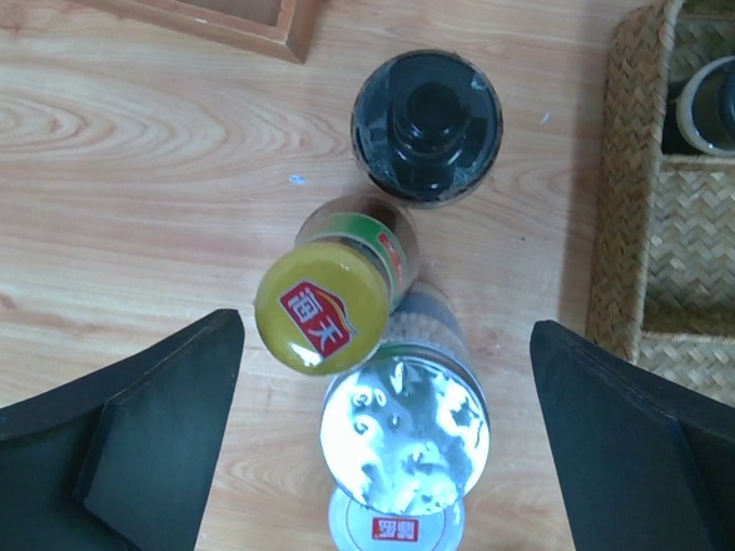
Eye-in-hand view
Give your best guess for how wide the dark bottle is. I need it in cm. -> 5.6 cm
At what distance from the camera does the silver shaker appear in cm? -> 17.5 cm
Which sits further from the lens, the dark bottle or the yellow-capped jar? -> the dark bottle
